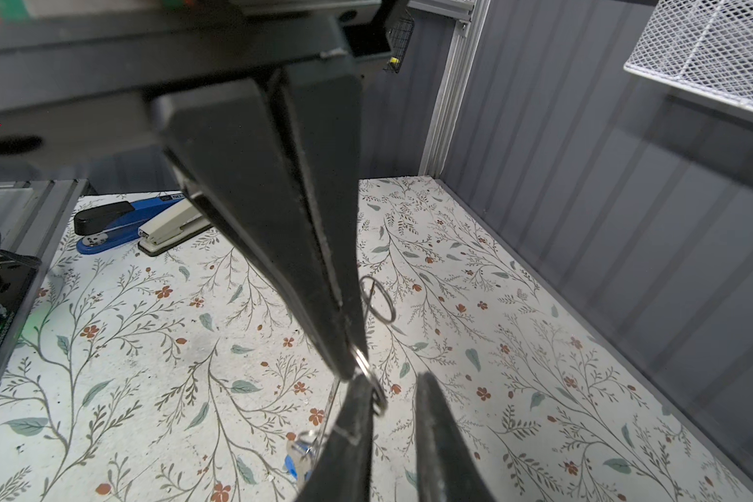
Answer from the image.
Where does the blue tag at (297, 461) sit laterally compared with the fingertips? [cm] A rough figure will do. Use signs: + is right. Answer: -9
Tell me whether the hand should shift up or down, as the wrist camera sees it, to point at the blue tag at (297, 461). Answer: down
What forward distance along the gripper's pointing direction separates the fingertips from the blue tag at (297, 461)? [cm] A rough figure will do. Answer: 11
